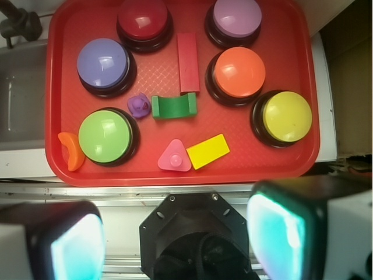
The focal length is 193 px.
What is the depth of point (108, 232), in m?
0.281
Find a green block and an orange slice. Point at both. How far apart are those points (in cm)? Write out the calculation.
Green block: pixel (173, 107), depth: about 28.1 cm
Orange slice: pixel (70, 151), depth: about 27.1 cm
Offset across the image: about 16.1 cm
Depth offset = 28.1 - 27.1 = 1.0 cm
Distance = sqrt(offset across the image^2 + depth offset^2) = sqrt(16.1^2 + 1.0^2) = 16.1 cm
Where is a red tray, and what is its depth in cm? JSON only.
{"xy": [302, 70], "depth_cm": 29.8}
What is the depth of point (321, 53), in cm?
31.1
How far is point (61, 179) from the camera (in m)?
0.276
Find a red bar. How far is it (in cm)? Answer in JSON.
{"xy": [188, 53], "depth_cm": 28.2}
